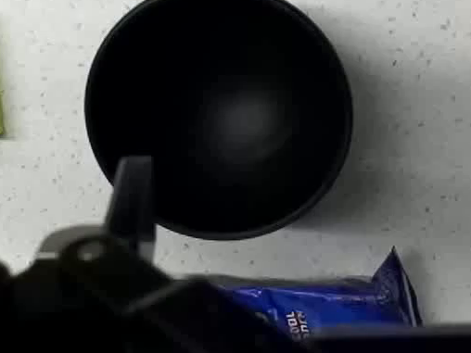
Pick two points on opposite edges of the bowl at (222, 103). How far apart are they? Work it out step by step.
True size ≈ 12.1 cm
Edge pixels: (120, 20), (321, 198)
Size in the image = √((321 - 120)² + (198 - 20)²) = 268 px
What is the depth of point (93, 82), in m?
0.309
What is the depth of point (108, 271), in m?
0.106
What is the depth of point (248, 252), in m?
0.391
